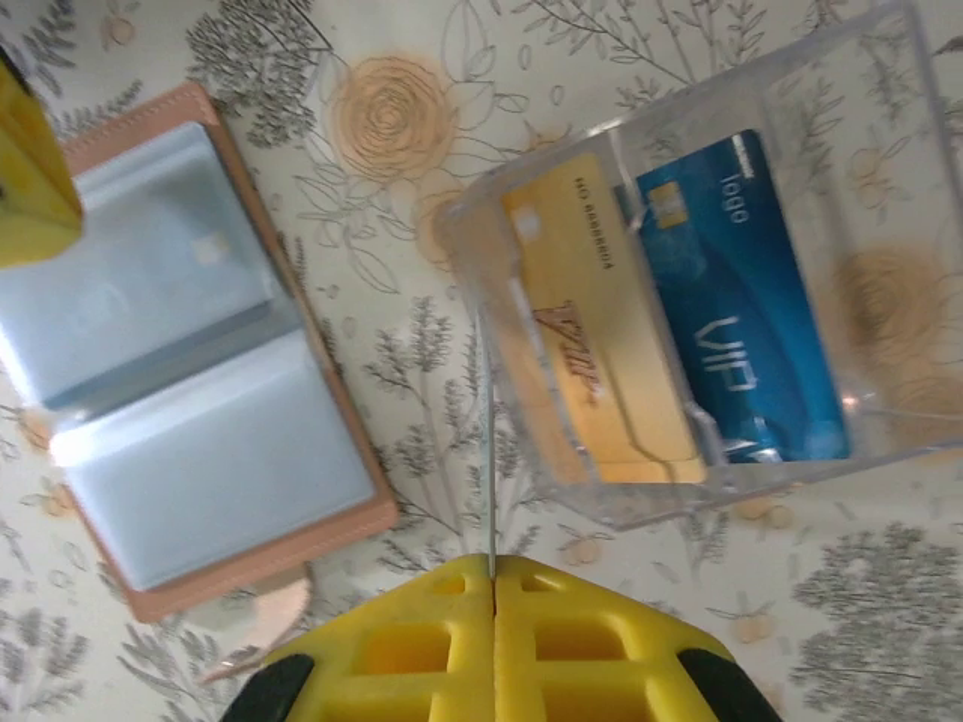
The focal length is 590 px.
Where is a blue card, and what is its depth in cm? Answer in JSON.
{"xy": [738, 301], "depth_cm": 14.8}
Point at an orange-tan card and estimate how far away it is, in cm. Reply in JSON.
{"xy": [580, 324], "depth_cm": 16.6}
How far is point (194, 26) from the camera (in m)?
0.187
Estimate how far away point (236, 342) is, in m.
0.189
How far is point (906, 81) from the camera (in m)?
0.186
